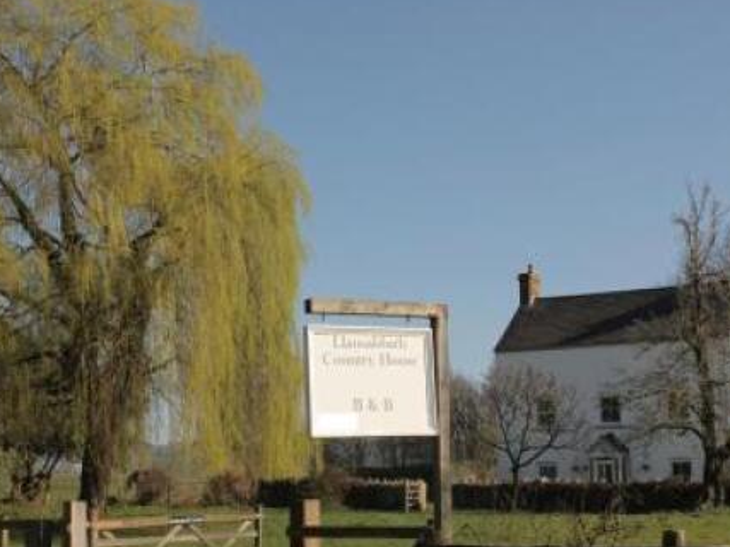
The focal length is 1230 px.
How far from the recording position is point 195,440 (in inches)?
995

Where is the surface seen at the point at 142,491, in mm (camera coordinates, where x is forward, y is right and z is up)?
(40639, -7314, -7173)

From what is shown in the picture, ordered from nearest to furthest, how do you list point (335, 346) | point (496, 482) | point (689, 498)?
point (335, 346)
point (689, 498)
point (496, 482)

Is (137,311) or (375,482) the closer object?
(137,311)

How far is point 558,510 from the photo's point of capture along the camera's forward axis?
1565 inches

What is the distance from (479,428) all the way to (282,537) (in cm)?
3245

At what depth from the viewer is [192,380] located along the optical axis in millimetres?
24858

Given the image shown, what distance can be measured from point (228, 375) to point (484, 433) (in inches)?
1366

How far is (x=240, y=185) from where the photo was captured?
1023 inches

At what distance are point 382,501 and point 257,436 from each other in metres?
20.5

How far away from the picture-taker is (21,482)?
30.1m

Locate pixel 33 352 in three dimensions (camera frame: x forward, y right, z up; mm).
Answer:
(25840, -6941, -1664)

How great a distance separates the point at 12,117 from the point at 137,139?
99.0 inches

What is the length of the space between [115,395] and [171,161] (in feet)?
16.6

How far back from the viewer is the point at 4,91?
25.1 m

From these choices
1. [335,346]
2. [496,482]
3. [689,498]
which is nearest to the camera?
[335,346]

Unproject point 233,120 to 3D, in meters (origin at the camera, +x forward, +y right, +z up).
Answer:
(27.00, -2.88, 3.35)

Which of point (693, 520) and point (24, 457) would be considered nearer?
point (24, 457)

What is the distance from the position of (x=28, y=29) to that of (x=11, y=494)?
9.92 meters

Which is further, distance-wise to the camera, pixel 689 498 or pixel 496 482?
pixel 496 482

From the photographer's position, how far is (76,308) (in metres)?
25.2

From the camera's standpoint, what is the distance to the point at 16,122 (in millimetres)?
24955

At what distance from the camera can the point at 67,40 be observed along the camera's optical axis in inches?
1018
